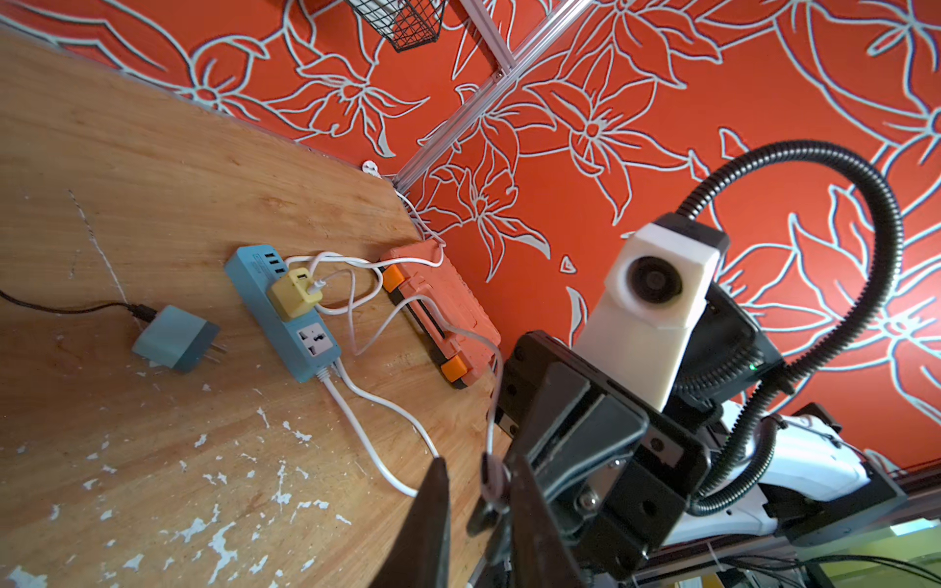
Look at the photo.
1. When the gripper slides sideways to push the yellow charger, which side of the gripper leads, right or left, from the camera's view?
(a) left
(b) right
a
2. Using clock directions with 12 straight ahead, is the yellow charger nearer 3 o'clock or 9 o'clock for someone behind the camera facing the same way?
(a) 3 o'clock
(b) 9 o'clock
b
